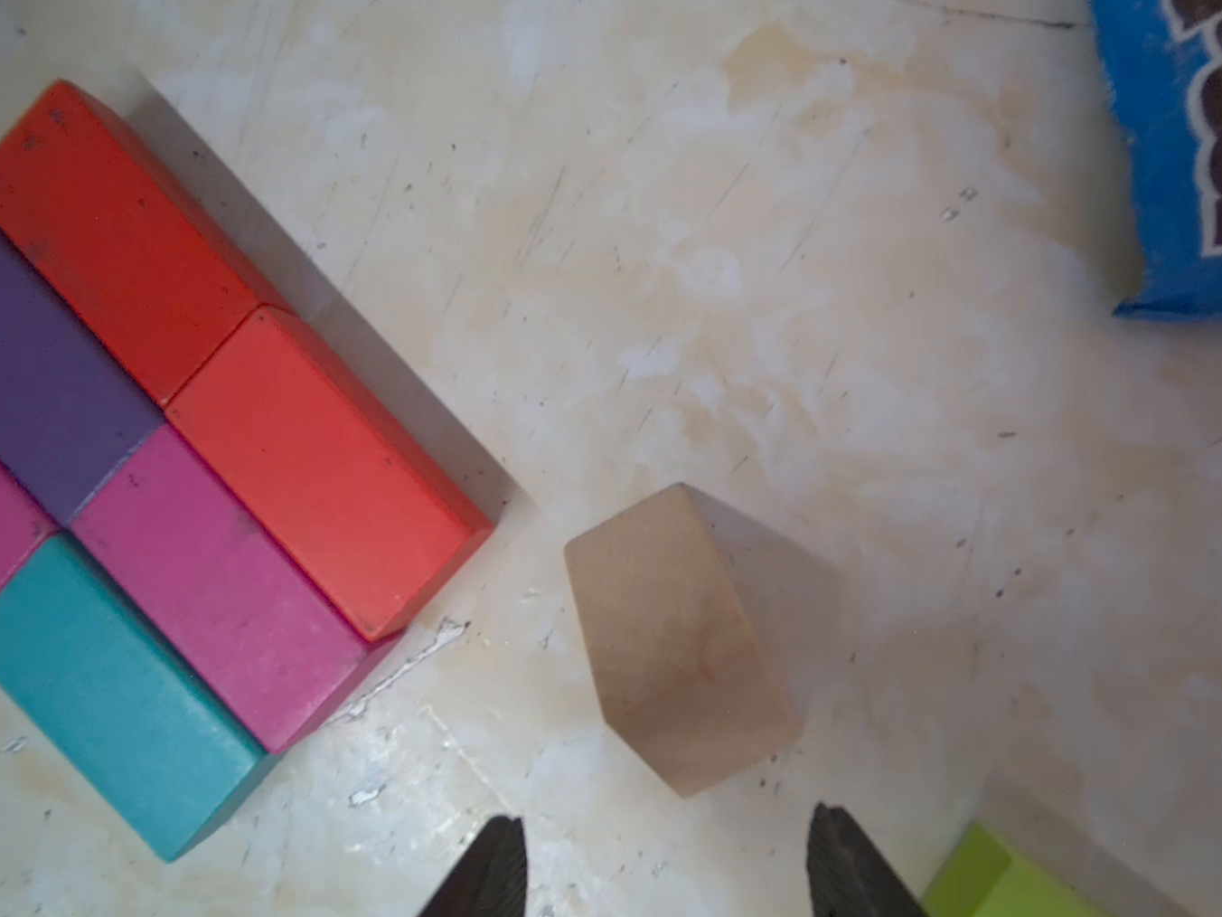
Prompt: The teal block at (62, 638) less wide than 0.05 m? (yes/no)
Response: yes

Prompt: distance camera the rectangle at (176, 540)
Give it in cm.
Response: 12 cm

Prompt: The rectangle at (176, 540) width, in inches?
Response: 1 in

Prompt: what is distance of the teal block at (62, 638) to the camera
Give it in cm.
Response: 12 cm

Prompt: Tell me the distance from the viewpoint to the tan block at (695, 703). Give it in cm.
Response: 11 cm

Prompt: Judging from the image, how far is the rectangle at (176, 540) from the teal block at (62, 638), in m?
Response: 0.03 m

